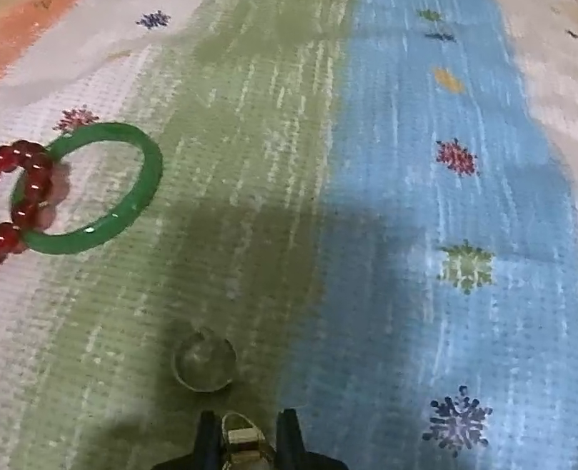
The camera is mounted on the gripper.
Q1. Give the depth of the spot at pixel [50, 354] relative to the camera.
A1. around 13.4 centimetres

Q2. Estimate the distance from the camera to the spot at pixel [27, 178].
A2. around 17.0 centimetres

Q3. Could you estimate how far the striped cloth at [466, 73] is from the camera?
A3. around 24.0 centimetres

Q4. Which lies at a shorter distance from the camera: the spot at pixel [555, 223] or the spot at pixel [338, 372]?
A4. the spot at pixel [338, 372]

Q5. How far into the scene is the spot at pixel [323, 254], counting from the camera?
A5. around 16.2 centimetres

